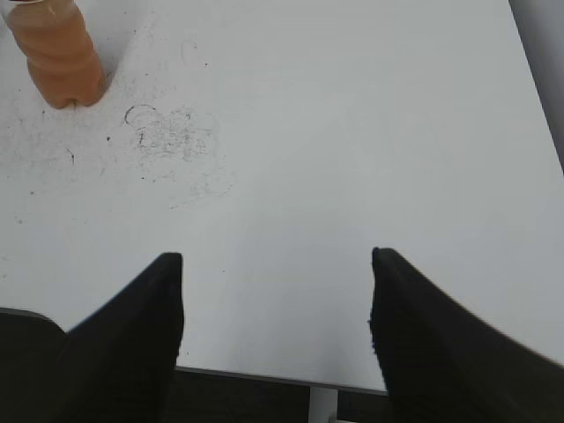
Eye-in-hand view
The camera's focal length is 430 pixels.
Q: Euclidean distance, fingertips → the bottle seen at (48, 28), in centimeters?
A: 32.1 cm
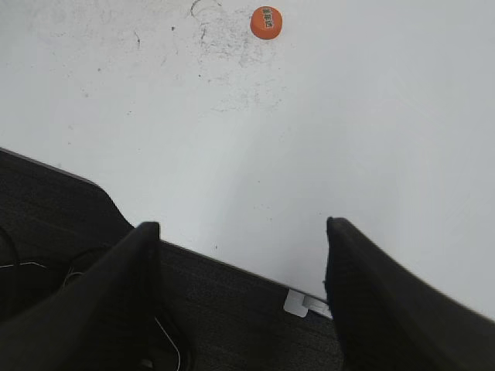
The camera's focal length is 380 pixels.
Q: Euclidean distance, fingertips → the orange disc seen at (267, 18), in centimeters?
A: 28.6 cm
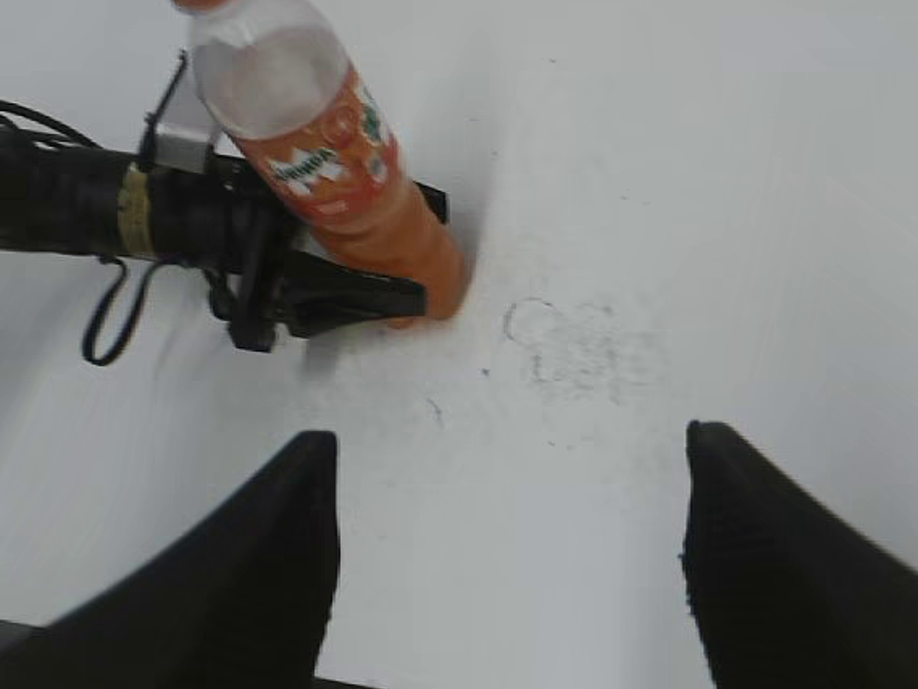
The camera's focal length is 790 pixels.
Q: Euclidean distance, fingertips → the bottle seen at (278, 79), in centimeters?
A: 22.9 cm
